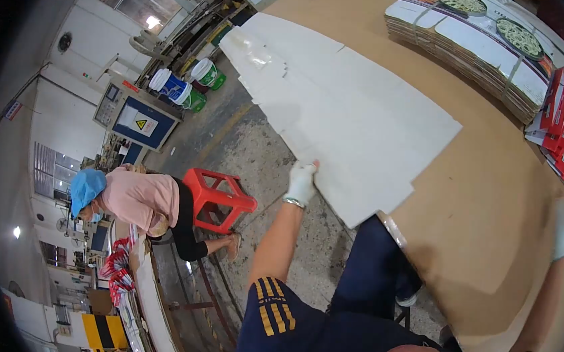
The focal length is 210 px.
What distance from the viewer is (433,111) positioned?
38.3 centimetres

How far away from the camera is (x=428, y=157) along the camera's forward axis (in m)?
0.373

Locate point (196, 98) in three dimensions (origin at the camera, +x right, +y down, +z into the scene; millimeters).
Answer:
(-1216, -1079, 2571)

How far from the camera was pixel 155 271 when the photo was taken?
3.041ft

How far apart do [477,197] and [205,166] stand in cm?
222.4

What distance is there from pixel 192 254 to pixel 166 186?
0.531 m

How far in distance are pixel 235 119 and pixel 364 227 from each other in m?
1.894

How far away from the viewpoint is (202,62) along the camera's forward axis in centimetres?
241.1

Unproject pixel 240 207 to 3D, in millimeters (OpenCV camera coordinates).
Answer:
(-314, 236, 1512)

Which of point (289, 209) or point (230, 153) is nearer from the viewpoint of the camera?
point (289, 209)

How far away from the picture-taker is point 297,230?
0.445m

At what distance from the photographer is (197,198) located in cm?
124.5

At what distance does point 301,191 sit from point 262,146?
1315 mm

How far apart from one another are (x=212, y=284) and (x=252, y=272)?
1.557 metres

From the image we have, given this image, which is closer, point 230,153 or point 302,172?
point 302,172

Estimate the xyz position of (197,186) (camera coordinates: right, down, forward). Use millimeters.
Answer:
(-560, 68, 1279)

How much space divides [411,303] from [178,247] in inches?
54.61

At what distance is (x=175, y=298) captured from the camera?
6.218 ft

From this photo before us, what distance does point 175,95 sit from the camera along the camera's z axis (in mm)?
2423

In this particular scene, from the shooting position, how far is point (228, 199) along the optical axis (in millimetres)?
1417
